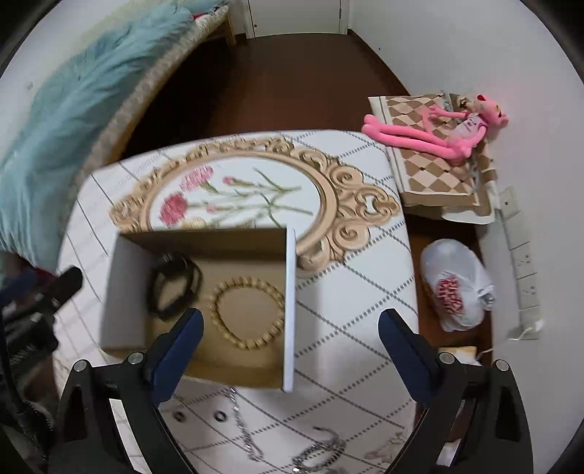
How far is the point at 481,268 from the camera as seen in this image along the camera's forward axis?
1.533 feet

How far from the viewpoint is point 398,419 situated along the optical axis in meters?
0.16

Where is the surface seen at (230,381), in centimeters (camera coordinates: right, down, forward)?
(-4.2, 9.4, 13.5)

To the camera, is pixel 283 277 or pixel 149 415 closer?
pixel 149 415

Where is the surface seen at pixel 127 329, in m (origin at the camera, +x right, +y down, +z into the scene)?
(-0.169, 0.085, 0.177)

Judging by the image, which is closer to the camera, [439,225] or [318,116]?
[439,225]

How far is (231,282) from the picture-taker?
22.0 centimetres

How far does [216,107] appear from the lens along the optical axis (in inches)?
38.04

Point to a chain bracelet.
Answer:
(321, 452)

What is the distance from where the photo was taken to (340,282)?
0.22 meters

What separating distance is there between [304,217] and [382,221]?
88mm

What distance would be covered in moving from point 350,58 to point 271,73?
608 millimetres

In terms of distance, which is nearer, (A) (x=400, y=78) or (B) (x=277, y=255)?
(B) (x=277, y=255)

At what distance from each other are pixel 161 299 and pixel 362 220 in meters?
0.24

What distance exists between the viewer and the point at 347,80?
1.00m

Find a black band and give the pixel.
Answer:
(173, 286)

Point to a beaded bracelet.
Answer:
[248, 314]

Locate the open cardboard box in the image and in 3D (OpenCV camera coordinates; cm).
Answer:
(120,292), at (-16.9, 4.4, 17.5)

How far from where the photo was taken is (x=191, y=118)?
952mm

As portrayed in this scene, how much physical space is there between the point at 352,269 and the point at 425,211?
18.78 inches

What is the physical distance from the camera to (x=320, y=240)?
0.23 m
